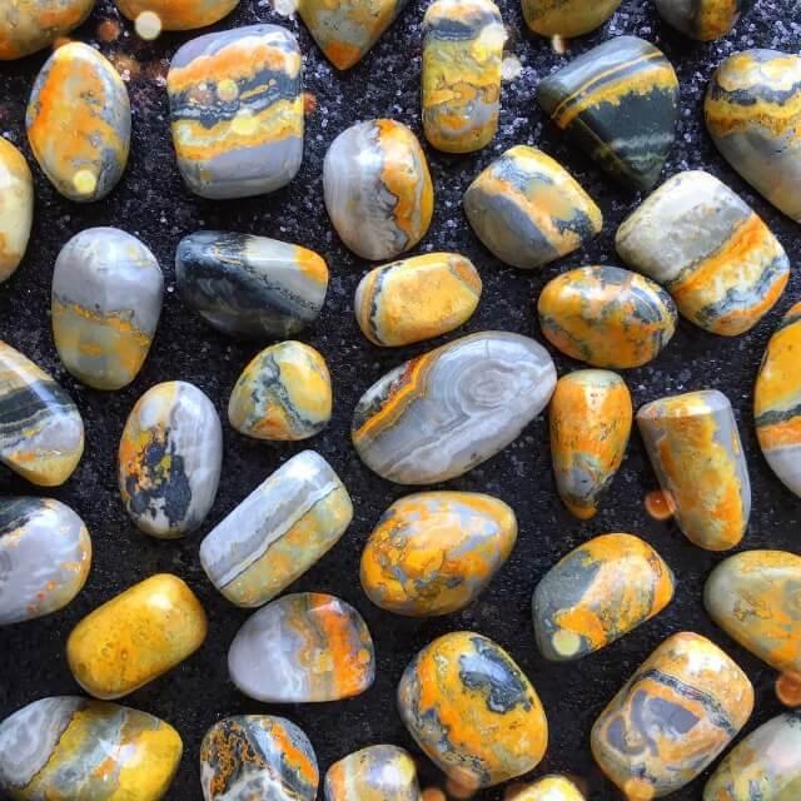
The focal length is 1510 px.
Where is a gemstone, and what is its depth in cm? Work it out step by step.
Location: (671, 717)
Edge pixels: (615, 782), (727, 656)
Size in pixels = √((727 − 615)² + (782 − 656)²) = 169 px
Actual size ≈ 2.8 cm
Distance from the camera = focal length × actual size / size in pixels = 1510 × 2.8 / 169 = 25.0 cm
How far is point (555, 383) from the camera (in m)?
0.252
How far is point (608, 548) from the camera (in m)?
0.252
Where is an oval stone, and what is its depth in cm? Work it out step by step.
Location: (452, 407)
Edge pixels: (359, 454), (550, 357)
Size in pixels = √((550 − 359)² + (454 − 357)²) = 214 px
Actual size ≈ 3.5 cm
Distance from the camera = focal length × actual size / size in pixels = 1510 × 3.5 / 214 = 24.7 cm
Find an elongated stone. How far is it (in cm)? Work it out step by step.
Location: (238, 112)
Edge pixels: (230, 197), (245, 26)
Size in pixels = √((245 − 230)² + (197 − 26)²) = 172 px
Actual size ≈ 2.8 cm
Distance from the camera = focal length × actual size / size in pixels = 1510 × 2.8 / 172 = 24.6 cm
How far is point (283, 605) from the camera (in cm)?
25.2
